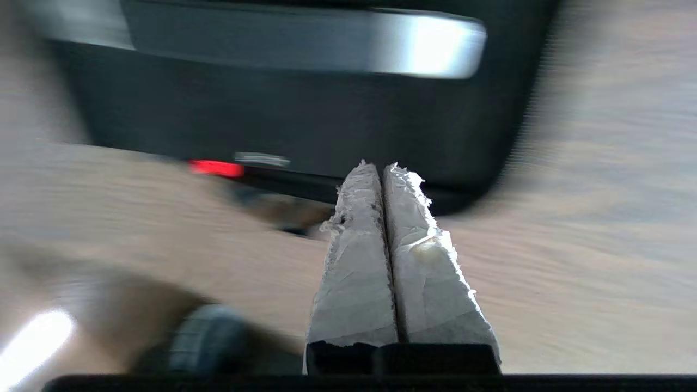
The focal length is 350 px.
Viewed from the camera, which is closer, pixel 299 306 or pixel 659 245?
pixel 659 245

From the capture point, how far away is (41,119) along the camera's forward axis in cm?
42.3

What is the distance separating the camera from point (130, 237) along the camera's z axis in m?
0.53

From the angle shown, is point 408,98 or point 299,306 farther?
point 299,306

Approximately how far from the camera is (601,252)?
15.94 inches

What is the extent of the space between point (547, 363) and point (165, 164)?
24.73 inches

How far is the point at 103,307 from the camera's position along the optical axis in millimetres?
660

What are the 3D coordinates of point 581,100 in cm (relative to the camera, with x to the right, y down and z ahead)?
(20.6, -8.6, 31.0)

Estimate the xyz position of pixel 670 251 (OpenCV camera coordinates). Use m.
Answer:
(0.357, 0.060, 0.390)

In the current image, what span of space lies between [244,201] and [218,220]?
0.193 feet

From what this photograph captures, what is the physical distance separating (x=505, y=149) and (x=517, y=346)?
34.9 cm

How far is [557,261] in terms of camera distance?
423mm

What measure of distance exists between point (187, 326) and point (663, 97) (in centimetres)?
66.3

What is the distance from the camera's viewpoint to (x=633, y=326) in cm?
47.0

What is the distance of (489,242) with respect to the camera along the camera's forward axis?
422 mm

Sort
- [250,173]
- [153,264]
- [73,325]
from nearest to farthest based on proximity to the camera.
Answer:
1. [250,173]
2. [153,264]
3. [73,325]

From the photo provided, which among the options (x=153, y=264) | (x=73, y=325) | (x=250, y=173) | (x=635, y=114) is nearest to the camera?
(x=635, y=114)

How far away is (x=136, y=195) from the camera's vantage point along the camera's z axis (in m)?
0.47

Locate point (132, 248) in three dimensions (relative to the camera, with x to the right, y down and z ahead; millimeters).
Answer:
(-336, 78, 540)

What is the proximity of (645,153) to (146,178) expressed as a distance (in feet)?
1.82

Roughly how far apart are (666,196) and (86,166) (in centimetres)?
67.2

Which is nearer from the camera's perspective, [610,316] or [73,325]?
[610,316]

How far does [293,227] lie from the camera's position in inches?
18.04
